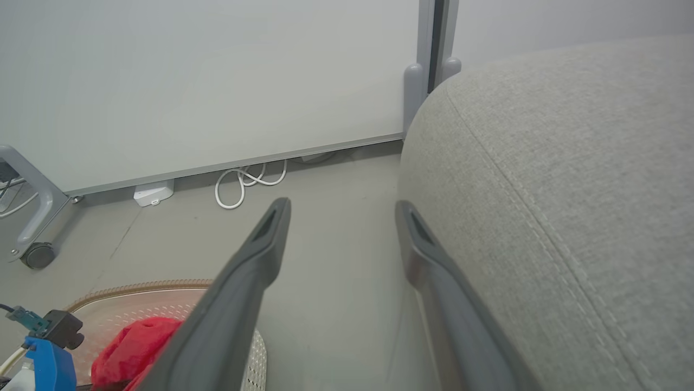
farthest of the white box at pixel (154, 193) and the seat at pixel (569, 190):
the white box
the basket at pixel (179, 287) camera range:
0.35 metres
est. distance the seat at pixel (569, 190) to the white box at pixel (154, 193):
0.85 metres
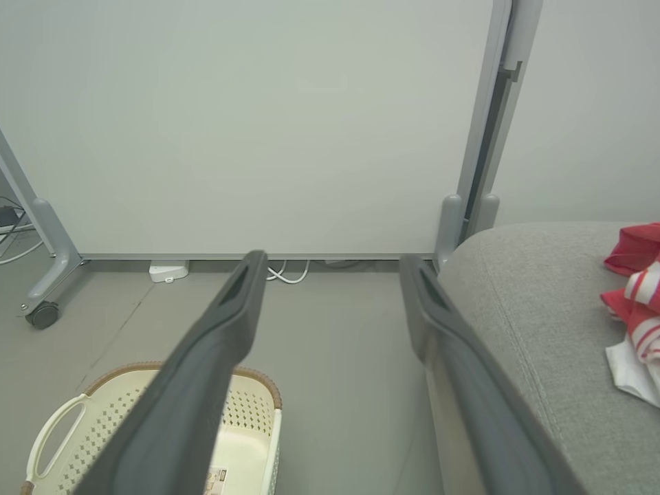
farthest of point (166, 282) and point (648, 425):
point (166, 282)
point (431, 350) camera range:
0.08 metres
est. distance point (431, 350) to point (95, 78):
0.77 metres
